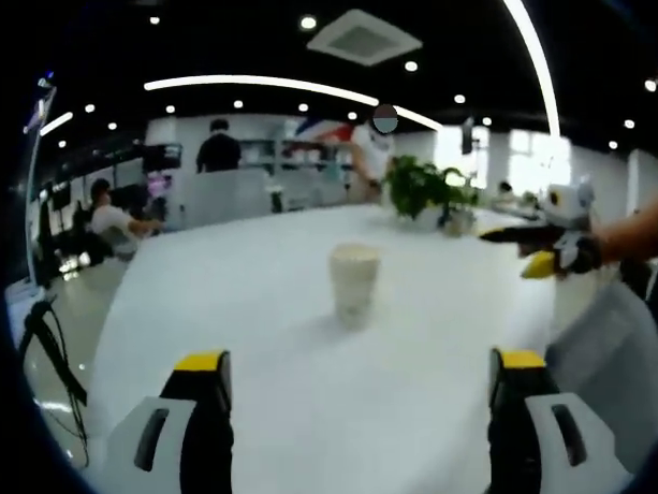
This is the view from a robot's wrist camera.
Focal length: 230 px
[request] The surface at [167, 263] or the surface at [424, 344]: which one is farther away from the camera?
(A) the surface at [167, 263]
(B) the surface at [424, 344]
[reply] (A)
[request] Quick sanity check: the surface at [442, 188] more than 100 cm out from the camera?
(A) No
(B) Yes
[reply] (A)
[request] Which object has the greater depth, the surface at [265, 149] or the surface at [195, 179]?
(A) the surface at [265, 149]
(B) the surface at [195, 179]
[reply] (A)
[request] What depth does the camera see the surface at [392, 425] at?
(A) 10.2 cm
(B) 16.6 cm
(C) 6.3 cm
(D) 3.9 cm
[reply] (B)
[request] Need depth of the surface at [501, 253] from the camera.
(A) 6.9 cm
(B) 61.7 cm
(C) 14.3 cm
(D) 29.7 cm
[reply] (B)
